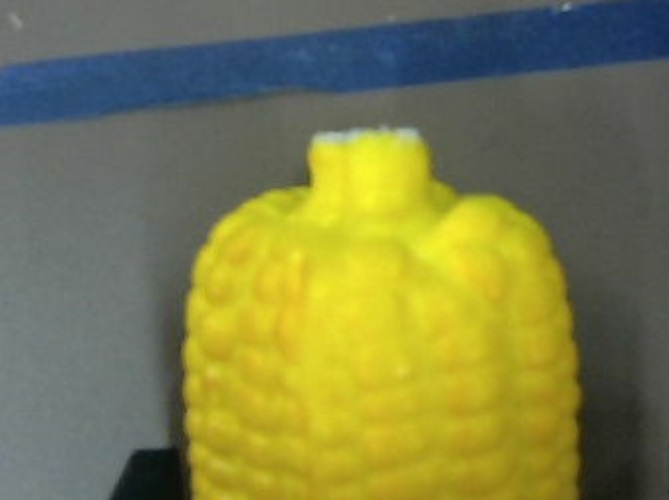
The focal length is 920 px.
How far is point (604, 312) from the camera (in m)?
0.145
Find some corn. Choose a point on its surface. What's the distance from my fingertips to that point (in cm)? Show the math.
Where the fingertips would meet: at (422, 477), depth ≈ 16.0 cm
Corn: at (382, 389), depth ≈ 10.2 cm
Forward = object depth - fingertip depth = 10.2 - 16.0 = -5.8 cm
Right of the fingertips ≈ -0.9 cm
Down from the fingertips ≈ -3.1 cm
Straight-line distance = √(forward² + right² + down²) = √((-5.8)² + (-0.9)² + (-3.1)²) = 6.6 cm
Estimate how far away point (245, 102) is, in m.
0.142
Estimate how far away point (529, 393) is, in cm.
10.7
